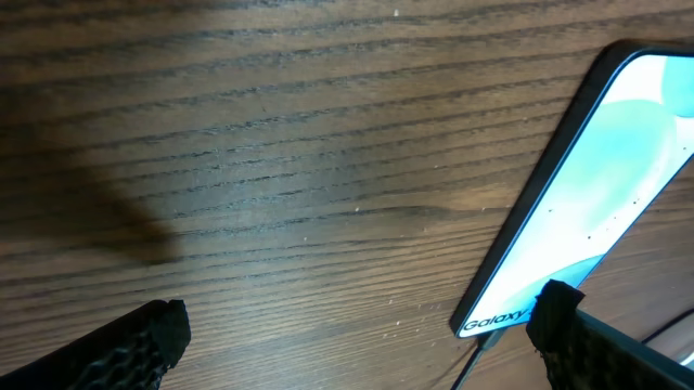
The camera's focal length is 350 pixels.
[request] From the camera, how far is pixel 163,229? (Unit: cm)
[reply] 9.6
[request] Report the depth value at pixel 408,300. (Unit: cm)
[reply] 16.5
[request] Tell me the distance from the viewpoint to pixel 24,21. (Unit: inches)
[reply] 2.4
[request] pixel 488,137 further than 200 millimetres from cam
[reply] No
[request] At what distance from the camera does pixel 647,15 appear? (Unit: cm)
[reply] 10.3
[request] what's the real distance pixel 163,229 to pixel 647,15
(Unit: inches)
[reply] 6.0
